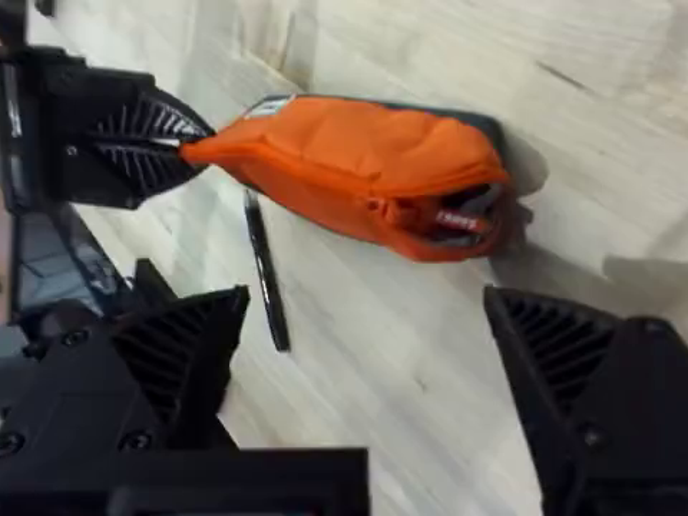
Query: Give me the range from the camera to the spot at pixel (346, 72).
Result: 36.5 cm
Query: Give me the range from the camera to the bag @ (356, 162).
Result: 25.6 cm
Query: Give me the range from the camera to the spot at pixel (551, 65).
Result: 26.4 cm
